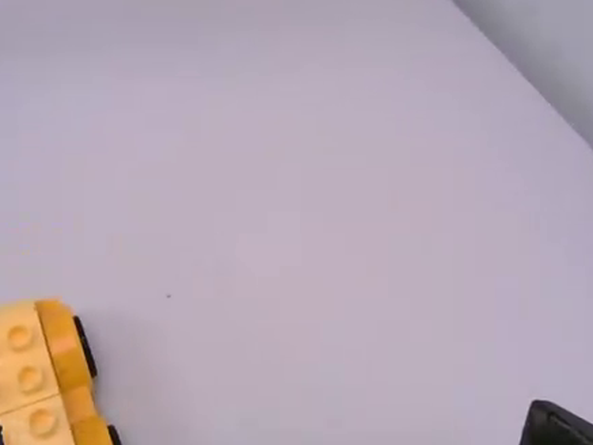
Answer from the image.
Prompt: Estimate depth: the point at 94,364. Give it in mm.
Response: about 208 millimetres

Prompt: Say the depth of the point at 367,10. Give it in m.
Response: about 0.43 metres

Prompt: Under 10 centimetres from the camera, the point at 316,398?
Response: no

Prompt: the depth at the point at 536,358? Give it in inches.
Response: about 11 inches

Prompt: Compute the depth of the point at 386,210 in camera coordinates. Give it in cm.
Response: about 31 centimetres

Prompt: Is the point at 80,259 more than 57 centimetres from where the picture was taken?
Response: no

